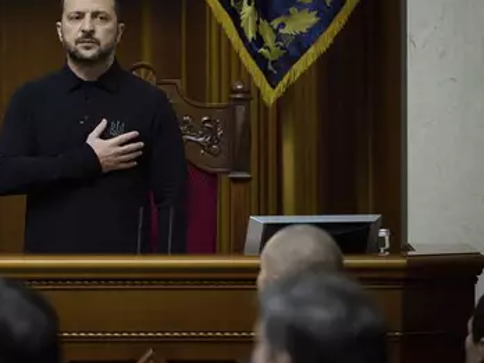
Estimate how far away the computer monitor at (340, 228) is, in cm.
858.6
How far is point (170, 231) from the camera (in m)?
9.172
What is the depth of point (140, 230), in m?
9.141
